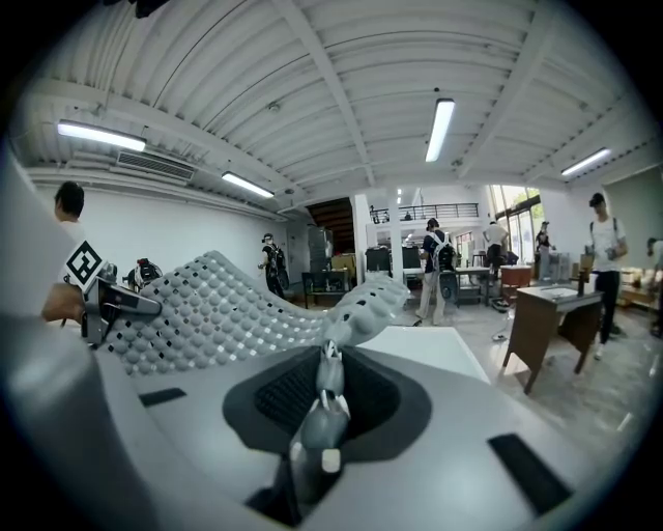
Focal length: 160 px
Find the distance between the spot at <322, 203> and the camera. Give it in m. 3.965
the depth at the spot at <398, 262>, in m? 3.034
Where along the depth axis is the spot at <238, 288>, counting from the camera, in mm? 327
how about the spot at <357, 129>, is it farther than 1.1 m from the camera yes
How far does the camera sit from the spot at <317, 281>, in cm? 367.9
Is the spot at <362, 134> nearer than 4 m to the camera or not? yes
